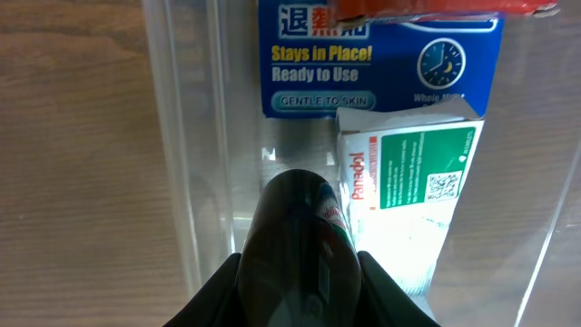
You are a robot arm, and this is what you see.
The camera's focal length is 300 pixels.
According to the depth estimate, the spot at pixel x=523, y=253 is 19.5 centimeters from the camera.
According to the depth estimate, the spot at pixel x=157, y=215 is 18.5 centimeters from the camera.
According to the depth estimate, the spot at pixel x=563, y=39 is 15.2 centimeters from the camera.
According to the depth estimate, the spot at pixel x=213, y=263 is 19.7 centimeters from the camera.
